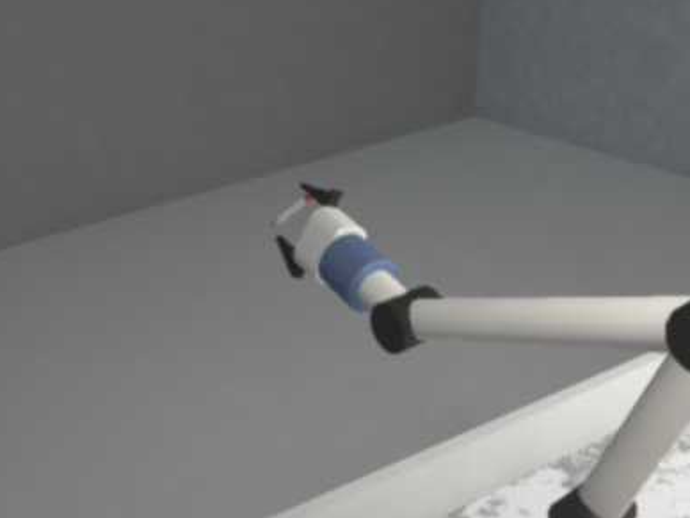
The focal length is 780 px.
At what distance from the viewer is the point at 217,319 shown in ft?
8.73

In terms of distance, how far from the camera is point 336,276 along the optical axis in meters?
0.94

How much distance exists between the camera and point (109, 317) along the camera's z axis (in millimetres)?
2672

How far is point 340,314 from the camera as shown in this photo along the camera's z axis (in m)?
2.69

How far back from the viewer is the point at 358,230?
0.98m

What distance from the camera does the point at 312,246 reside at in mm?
990

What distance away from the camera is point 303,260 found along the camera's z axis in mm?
1001

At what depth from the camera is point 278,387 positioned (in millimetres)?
2304
